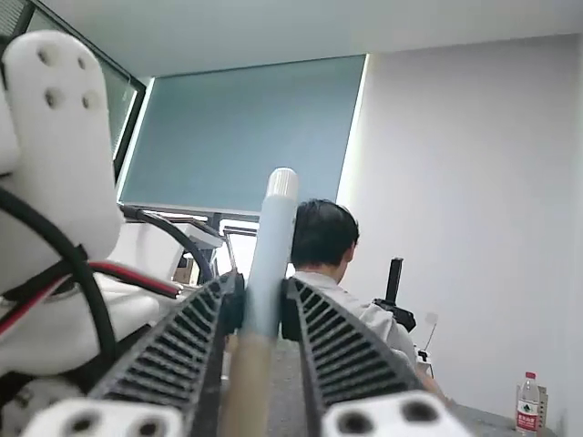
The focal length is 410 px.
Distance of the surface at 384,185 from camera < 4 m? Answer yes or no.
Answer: Yes
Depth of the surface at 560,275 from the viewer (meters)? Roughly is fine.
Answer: It's 1.63 m away.
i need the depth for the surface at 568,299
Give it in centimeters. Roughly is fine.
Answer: Maybe 159 cm.
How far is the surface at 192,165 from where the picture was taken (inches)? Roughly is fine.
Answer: It's about 108 in away.
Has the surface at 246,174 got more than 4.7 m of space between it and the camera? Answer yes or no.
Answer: No
